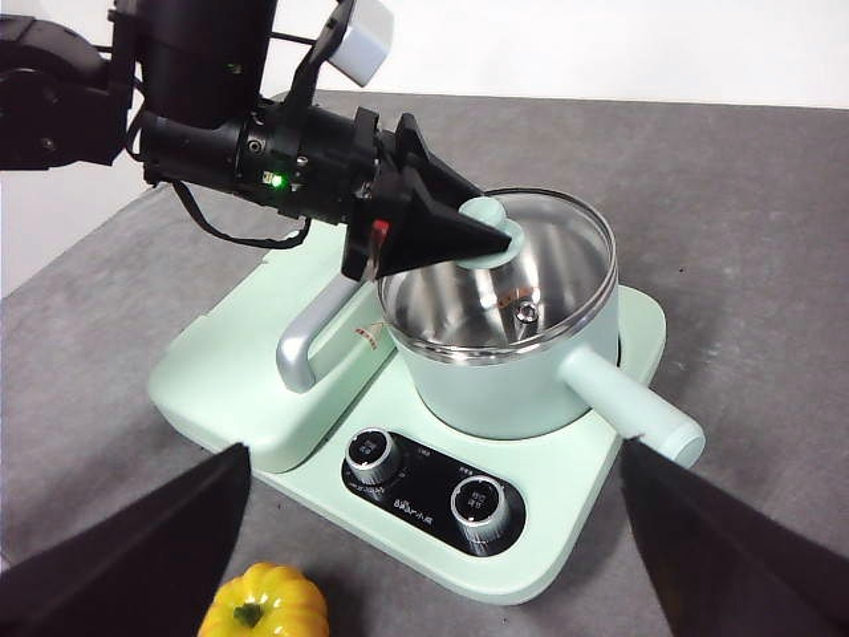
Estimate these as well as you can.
how much further forward from the jaw tips to the steamer located at [504, 385]
[cm] Number only. 21.2
Is the steamer located at [504, 385] on the gripper's right or left side? right
